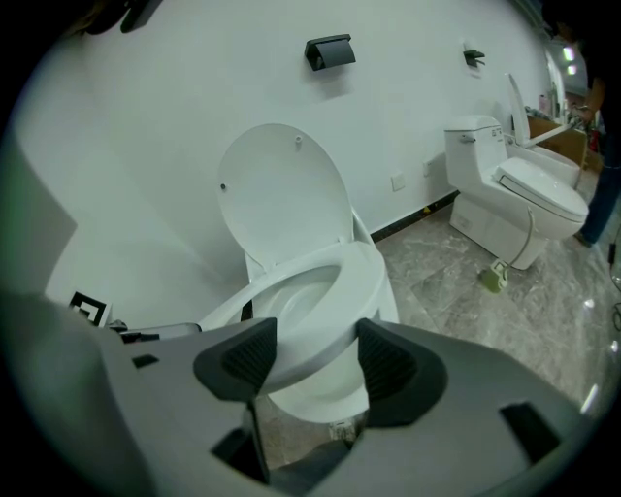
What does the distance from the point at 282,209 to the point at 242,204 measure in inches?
4.86

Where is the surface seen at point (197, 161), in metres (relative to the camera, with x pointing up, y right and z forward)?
(0.379, -0.530, 0.495)

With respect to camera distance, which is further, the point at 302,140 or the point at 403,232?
the point at 403,232

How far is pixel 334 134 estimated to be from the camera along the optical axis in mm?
553

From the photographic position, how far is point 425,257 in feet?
2.33

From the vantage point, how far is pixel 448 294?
0.52 m

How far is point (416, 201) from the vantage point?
2.693 feet

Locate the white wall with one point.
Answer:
(194,77)

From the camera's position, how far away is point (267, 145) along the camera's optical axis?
1.048ft

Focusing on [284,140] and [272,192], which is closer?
[284,140]

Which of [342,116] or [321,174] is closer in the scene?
[321,174]

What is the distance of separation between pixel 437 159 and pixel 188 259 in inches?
62.84

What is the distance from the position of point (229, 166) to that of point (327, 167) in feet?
0.88

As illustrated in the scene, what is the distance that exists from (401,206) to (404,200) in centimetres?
4.0

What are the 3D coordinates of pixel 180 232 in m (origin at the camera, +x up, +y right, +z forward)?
(0.078, -0.769, 0.659)

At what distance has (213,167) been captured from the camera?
0.53 m

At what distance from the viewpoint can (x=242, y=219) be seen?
412 mm

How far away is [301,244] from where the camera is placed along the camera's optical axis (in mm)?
448

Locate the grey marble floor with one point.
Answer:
(456,273)
